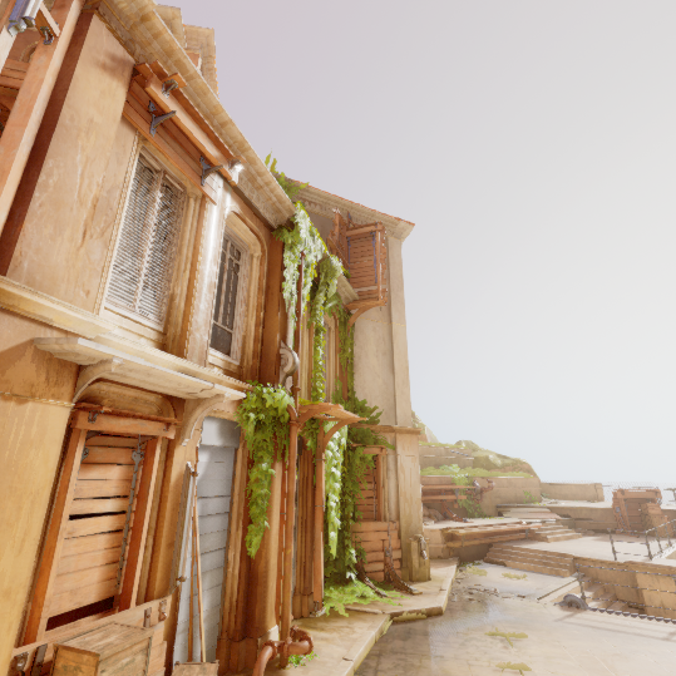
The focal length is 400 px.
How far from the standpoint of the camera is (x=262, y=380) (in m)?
8.36

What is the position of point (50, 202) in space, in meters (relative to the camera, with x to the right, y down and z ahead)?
(-3.04, -1.43, 4.04)

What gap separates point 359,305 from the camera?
14.2 meters

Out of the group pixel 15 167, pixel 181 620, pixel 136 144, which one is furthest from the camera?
pixel 181 620

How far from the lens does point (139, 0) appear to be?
198 inches

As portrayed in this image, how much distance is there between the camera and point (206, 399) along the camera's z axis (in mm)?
5935

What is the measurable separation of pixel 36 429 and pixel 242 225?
582 centimetres

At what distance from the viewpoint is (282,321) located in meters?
8.88

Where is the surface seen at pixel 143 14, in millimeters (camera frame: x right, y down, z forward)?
(-2692, -4471, 5196)

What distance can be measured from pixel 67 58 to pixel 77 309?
3.13 meters

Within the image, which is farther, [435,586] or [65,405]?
[435,586]

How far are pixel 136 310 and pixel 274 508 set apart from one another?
15.3ft

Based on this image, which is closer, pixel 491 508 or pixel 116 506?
pixel 116 506

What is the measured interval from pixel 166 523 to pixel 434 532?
1339 centimetres

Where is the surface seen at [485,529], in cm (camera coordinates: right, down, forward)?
(586, 763, 1677)

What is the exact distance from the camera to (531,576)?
1474 centimetres

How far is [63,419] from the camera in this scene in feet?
12.8

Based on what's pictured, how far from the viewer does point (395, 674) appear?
7255mm

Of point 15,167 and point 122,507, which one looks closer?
point 15,167

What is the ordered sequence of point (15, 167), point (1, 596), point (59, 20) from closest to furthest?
point (1, 596)
point (15, 167)
point (59, 20)

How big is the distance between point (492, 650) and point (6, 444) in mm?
9297

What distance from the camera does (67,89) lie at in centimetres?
431

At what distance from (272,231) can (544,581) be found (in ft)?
46.9
